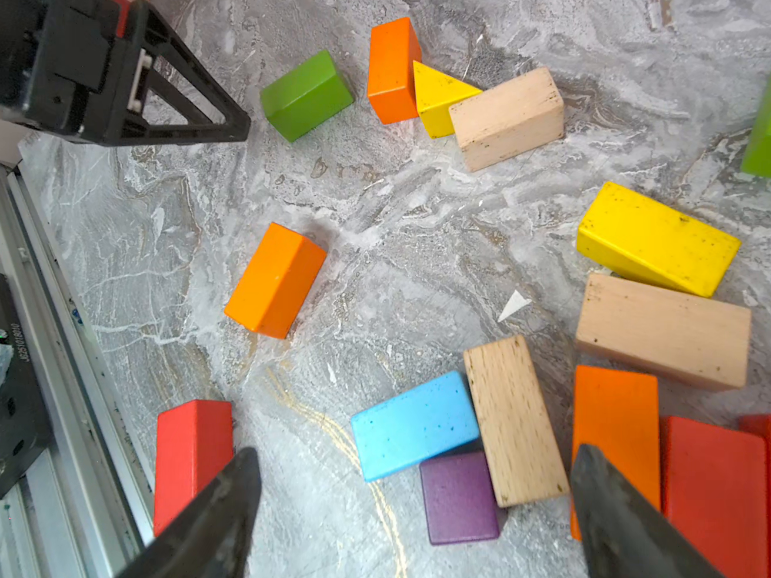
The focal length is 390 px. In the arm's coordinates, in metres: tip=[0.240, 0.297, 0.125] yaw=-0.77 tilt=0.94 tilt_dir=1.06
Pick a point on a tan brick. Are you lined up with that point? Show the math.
Tan brick: at (516, 423)
Spot straight below the gripper: (484, 457)
Error right in the picture ≈ 0.014 m
Error up in the picture ≈ 0.013 m
Picture right, in the arm's axes = (cos(yaw), sin(yaw)) = (cos(-0.77), sin(-0.77)) = (0.718, -0.696)
Picture up, in the arm's axes = (-sin(yaw), cos(yaw)) = (0.696, 0.718)
Move = error right · picture right + error up · picture up = 0.014 · (0.718, -0.696) + 0.013 · (0.696, 0.718) = (0.019, 0.000) m
Target = tip + move = (0.240, 0.297) + (0.019, 0.000) = (0.259, 0.297) m
Distance to move = √(0.019² + 0.000²) = 0.019 m
Lined up (within 0.02 m)? 0.019 < 0.02, so yes
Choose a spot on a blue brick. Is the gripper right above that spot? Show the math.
Blue brick: at (414, 424)
Spot straight below the gripper: (484, 457)
Error right in the picture ≈ -0.031 m
Error up in the picture ≈ 0.012 m
Picture right, in the arm's axes = (cos(yaw), sin(yaw)) = (cos(-0.77), sin(-0.77)) = (0.718, -0.696)
Picture up, in the arm's axes = (-sin(yaw), cos(yaw)) = (0.696, 0.718)
Move = error right · picture right + error up · picture up = -0.031 · (0.718, -0.696) + 0.012 · (0.696, 0.718) = (-0.014, 0.030) m
Target = tip + move = (0.240, 0.297) + (-0.014, 0.030) = (0.226, 0.327) m
Distance to move = √((-0.014)² + 0.030²) = 0.033 m
Lined up (within 0.02 m)? 0.033 ≥ 0.02, so no
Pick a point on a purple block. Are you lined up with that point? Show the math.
Purple block: at (459, 498)
Spot straight below the gripper: (484, 457)
Error right in the picture ≈ -0.012 m
Error up in the picture ≈ -0.015 m
Picture right, in the arm's axes = (cos(yaw), sin(yaw)) = (cos(-0.77), sin(-0.77)) = (0.718, -0.696)
Picture up, in the arm's axes = (-sin(yaw), cos(yaw)) = (0.696, 0.718)
Move = error right · picture right + error up · picture up = -0.012 · (0.718, -0.696) + (-0.015) · (0.696, 0.718) = (-0.019, -0.002) m
Target = tip + move = (0.240, 0.297) + (-0.019, -0.002) = (0.221, 0.295) m
Distance to move = √((-0.019)² + (-0.002)²) = 0.019 m
Lined up (within 0.02 m)? 0.019 < 0.02, so yes
